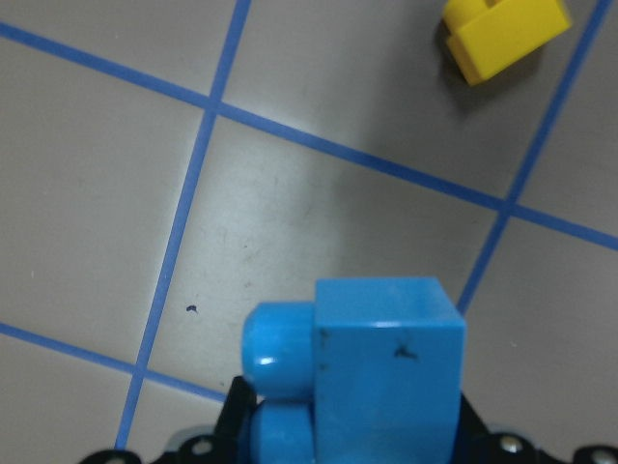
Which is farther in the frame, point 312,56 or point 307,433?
point 312,56

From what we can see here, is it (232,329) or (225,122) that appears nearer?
(225,122)

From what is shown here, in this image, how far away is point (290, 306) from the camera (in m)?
0.132

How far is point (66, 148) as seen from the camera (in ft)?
1.253

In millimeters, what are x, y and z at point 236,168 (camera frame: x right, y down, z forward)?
(-64, -56, 382)

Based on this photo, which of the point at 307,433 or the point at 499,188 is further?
the point at 499,188

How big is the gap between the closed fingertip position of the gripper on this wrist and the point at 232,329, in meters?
0.274

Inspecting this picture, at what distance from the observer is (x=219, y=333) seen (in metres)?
0.420

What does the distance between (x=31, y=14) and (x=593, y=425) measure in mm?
620

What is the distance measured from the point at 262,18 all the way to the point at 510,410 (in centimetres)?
41.7

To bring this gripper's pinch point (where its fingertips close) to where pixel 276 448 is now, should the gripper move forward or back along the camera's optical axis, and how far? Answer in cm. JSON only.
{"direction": "back", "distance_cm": 3.7}

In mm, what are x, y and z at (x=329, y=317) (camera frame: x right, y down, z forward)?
(5, 21, 115)

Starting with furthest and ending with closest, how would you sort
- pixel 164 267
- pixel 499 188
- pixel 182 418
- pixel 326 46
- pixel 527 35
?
pixel 182 418 → pixel 164 267 → pixel 499 188 → pixel 326 46 → pixel 527 35

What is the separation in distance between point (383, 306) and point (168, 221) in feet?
1.028

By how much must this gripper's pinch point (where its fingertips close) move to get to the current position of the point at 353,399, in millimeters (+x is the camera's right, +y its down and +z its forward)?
(-2, -15, -45)

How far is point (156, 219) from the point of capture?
395mm

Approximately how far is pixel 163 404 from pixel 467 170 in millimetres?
359

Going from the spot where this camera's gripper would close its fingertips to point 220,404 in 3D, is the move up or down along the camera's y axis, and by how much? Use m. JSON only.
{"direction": "down", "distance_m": 0.109}

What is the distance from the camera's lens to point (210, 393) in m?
0.435

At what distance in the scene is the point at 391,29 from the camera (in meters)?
0.351

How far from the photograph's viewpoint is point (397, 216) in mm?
388

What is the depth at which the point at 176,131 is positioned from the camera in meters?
0.376

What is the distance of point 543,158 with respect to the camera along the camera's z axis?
1.222 feet

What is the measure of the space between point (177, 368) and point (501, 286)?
0.311 metres

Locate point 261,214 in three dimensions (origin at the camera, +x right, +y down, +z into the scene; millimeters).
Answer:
(-44, -17, 391)

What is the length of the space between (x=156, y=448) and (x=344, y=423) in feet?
1.339

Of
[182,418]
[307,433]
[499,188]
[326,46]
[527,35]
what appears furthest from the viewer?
[182,418]
